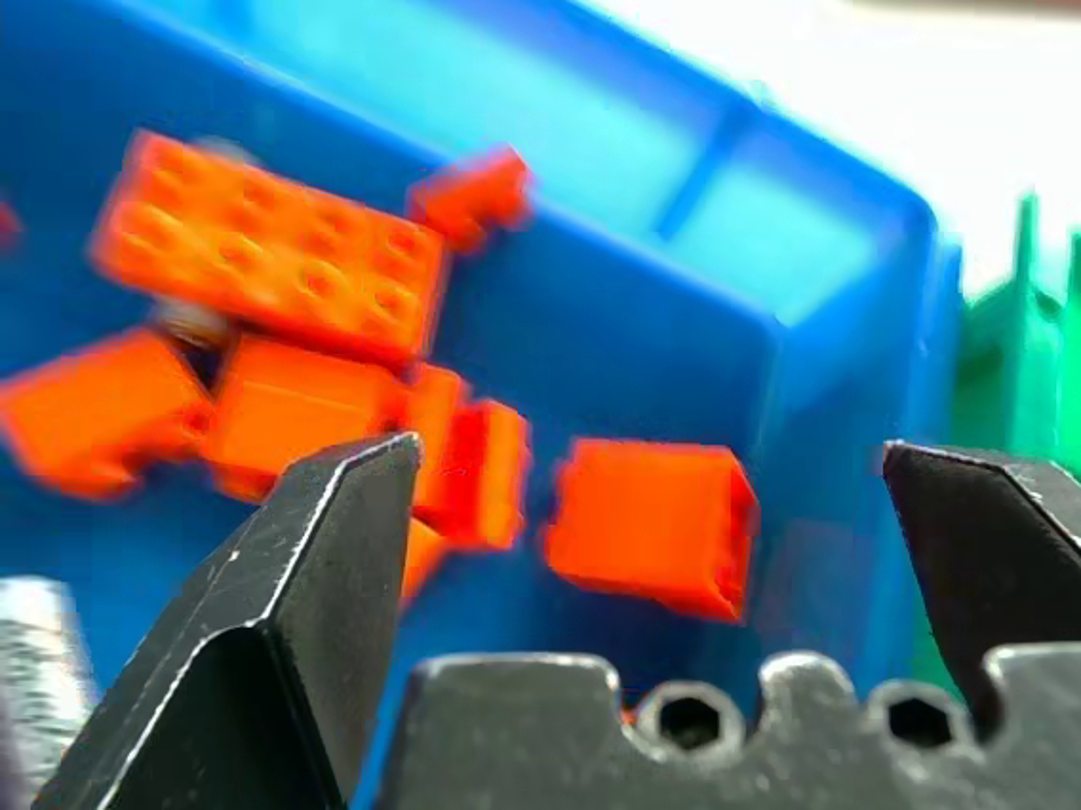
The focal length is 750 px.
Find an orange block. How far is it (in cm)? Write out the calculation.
Location: (120, 405)
Edge pixels: (78, 352), (135, 483)
Span in pixels = √((135 - 78)² + (483 - 352)²) = 143 px
Actual span ≈ 2.8 cm
Depth = focal length × actual span / span in pixels = 750 × 2.8 / 143 = 14.7 cm
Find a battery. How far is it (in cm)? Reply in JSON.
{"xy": [48, 693], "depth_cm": 13.1}
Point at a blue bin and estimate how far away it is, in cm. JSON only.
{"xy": [720, 282], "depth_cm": 22.2}
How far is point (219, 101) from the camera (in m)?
0.187
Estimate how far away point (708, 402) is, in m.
0.218
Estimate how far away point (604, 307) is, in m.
0.212
